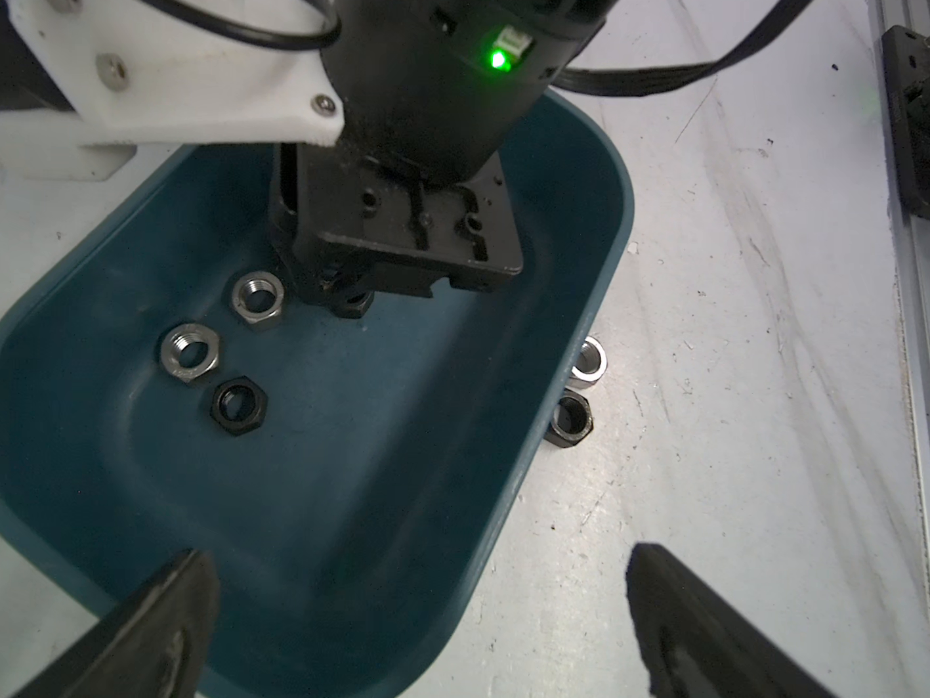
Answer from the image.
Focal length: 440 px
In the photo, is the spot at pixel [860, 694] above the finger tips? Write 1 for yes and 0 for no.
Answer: 0
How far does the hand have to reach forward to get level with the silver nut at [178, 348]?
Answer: 10.4cm
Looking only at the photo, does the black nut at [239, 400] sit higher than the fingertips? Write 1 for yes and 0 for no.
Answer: 1
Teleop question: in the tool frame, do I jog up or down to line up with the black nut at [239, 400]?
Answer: down
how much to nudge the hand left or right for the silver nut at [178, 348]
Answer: 9.8cm left
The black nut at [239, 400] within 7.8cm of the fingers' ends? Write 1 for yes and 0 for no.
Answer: 0
